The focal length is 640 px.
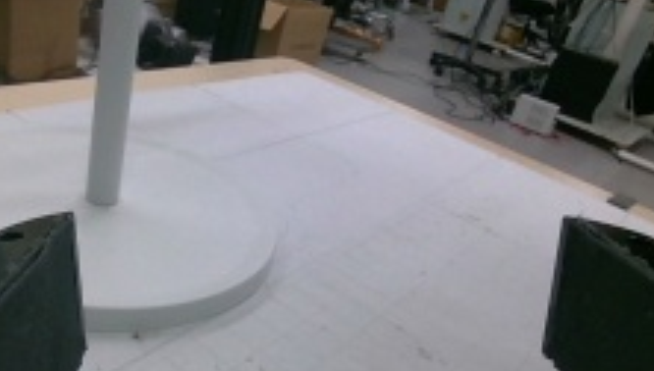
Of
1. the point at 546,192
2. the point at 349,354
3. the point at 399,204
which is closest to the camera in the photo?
the point at 349,354

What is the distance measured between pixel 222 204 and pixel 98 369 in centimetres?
15.5

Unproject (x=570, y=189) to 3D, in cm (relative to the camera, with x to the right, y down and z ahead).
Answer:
(23.0, 0.5, 64.2)

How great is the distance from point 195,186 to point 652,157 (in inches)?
146.98

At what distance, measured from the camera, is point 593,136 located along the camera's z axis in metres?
3.700

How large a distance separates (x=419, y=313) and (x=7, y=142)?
10.72 inches

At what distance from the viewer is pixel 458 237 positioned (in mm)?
470

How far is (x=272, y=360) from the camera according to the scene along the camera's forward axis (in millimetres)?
289

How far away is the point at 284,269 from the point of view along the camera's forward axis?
1.193ft

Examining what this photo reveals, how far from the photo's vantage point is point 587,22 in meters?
3.746

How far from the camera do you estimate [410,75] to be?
379.5 centimetres

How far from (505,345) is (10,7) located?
6.914 ft

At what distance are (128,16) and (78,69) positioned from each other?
7.242 feet

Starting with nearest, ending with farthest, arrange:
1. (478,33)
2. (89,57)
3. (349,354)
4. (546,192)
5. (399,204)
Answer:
(349,354), (399,204), (546,192), (89,57), (478,33)

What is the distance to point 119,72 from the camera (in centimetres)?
31.9

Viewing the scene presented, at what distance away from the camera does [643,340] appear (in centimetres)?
8.5

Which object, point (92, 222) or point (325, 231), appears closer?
point (92, 222)

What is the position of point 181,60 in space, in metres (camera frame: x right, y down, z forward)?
(-0.574, -0.489, 2.473)

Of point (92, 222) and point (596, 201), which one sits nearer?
point (92, 222)

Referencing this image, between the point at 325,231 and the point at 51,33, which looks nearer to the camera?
the point at 325,231

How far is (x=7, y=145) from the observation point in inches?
14.98

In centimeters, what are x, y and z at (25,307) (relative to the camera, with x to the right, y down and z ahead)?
(-3.7, 1.5, 7.3)

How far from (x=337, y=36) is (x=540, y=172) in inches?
134.38
